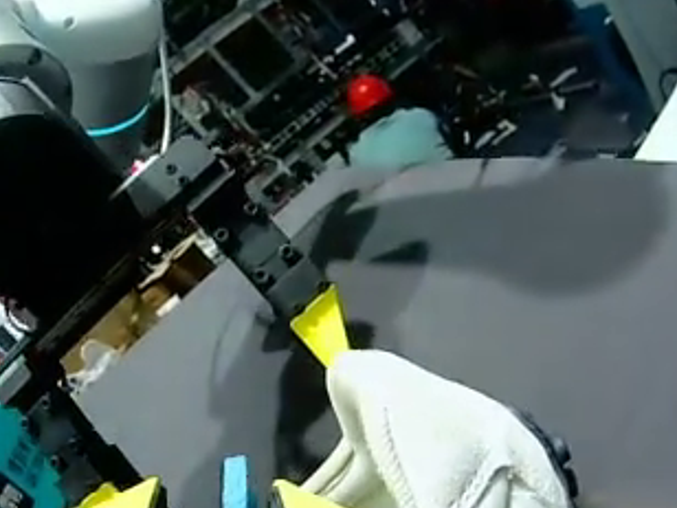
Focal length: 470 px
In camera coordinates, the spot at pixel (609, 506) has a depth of 136 millimeters.
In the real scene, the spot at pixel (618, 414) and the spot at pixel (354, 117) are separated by 2382 millimeters, point to point.
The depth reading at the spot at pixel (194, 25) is 2206 millimeters.
